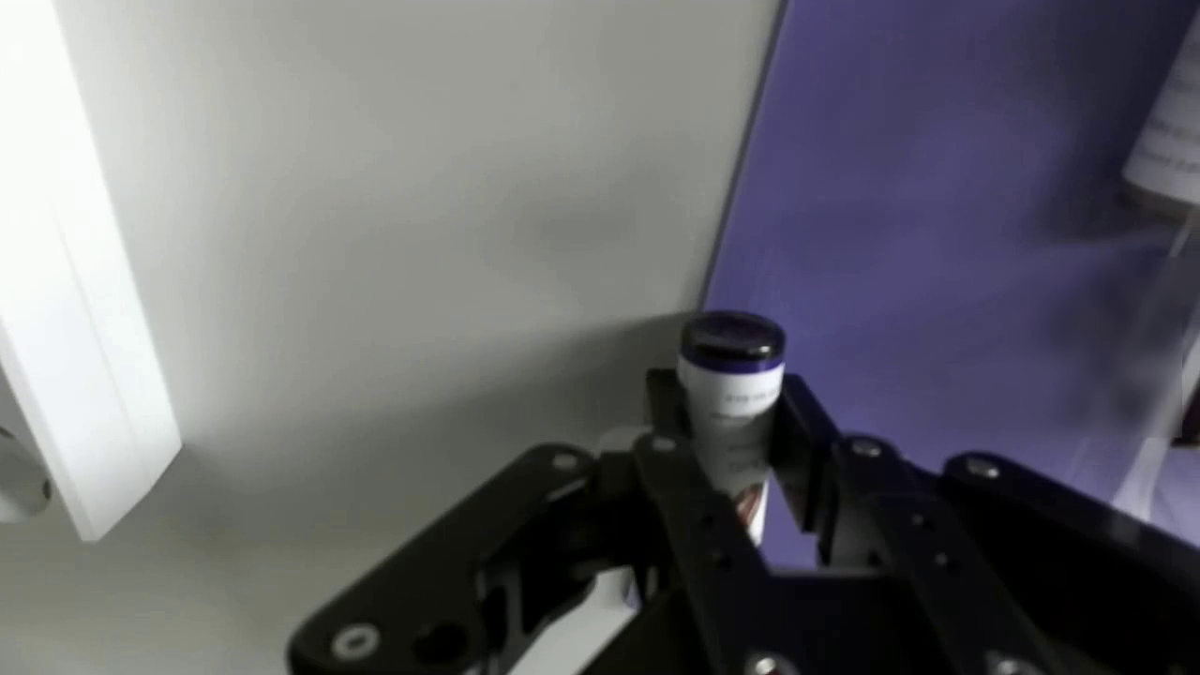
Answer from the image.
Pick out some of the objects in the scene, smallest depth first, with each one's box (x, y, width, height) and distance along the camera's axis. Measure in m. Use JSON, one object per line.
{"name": "purple mat", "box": [706, 0, 490, 500], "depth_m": 0.152}
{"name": "white plastic block", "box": [0, 0, 181, 540], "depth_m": 0.165}

